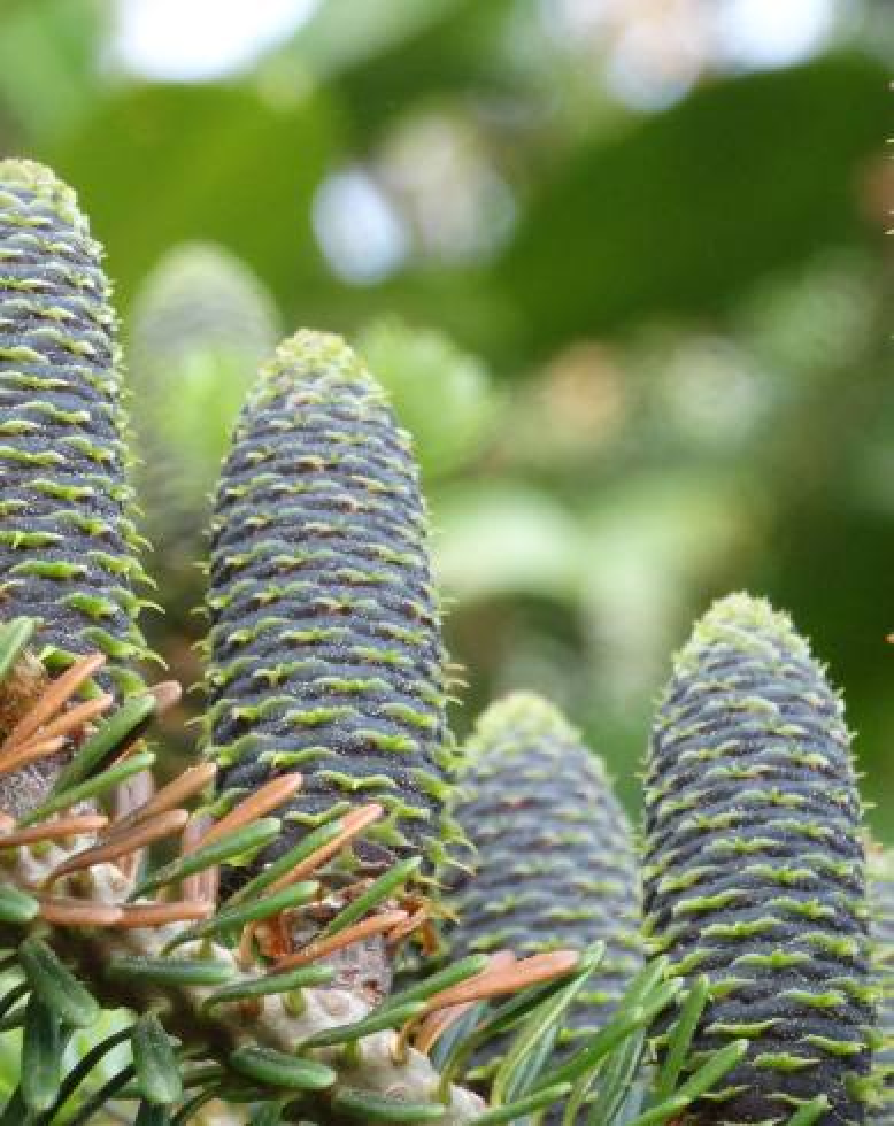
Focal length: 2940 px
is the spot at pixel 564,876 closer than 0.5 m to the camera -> yes
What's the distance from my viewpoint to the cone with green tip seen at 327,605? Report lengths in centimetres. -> 34.4
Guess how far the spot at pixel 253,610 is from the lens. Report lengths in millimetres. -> 345
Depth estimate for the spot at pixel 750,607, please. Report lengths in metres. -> 0.357
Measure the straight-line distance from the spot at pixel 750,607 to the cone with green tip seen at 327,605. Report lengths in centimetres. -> 5.2
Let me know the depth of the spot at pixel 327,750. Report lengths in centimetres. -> 34.1
